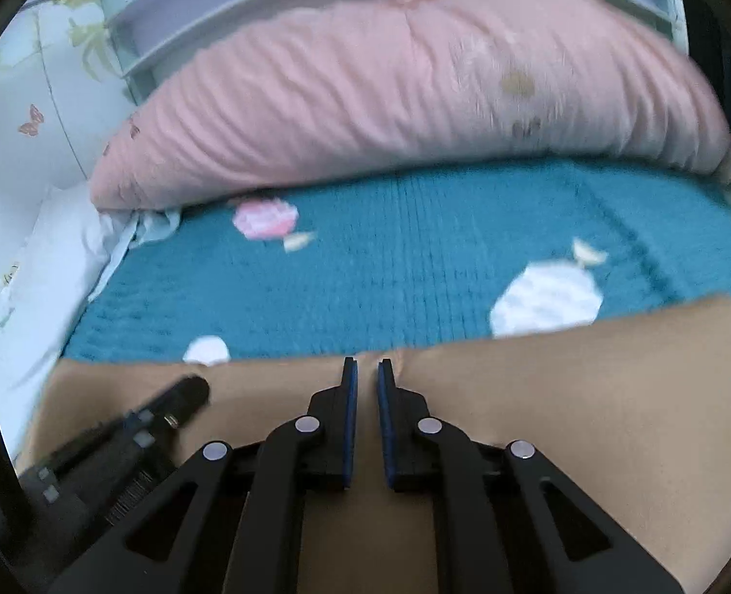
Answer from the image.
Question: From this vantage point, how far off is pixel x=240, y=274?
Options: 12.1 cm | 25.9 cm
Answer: 25.9 cm

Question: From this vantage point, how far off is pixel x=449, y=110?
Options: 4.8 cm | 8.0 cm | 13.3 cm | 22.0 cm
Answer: 22.0 cm

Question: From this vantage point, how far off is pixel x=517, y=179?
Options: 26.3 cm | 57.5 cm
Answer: 26.3 cm

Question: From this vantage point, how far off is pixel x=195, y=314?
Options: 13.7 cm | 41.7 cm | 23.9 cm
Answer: 23.9 cm

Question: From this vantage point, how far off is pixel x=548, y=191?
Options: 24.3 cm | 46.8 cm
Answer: 24.3 cm

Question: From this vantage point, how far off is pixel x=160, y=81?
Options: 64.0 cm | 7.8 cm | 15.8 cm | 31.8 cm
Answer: 64.0 cm

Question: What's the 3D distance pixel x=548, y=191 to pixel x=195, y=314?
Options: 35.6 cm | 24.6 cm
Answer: 35.6 cm

